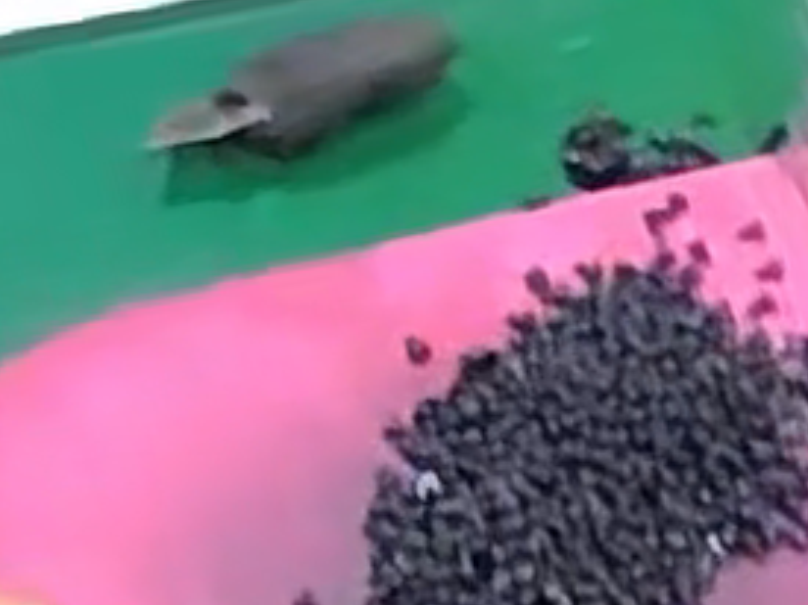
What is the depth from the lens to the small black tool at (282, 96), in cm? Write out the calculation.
Opposite edges: (169, 150), (429, 14)
True size across the view ≈ 6.9 cm
Size in the image = √((429 - 169)² + (150 - 14)²) = 293 px
Focal length ≈ 2090 px
Distance from the camera = focal length · true size / size in the image = 2090 · 6.9 / 293 = 49.2 cm
